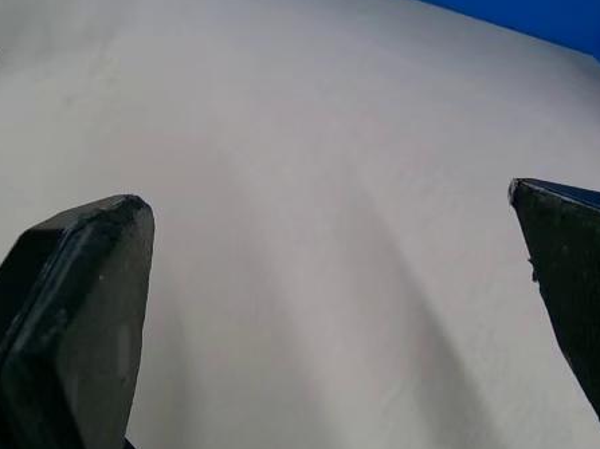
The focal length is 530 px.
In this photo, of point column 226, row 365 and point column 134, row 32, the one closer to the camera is point column 226, row 365.
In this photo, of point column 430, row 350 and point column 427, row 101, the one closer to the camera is point column 430, row 350.
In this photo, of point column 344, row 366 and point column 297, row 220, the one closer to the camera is point column 344, row 366.
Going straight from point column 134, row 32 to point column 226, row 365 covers 180 millimeters.
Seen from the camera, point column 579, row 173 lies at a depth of 172 millimeters.
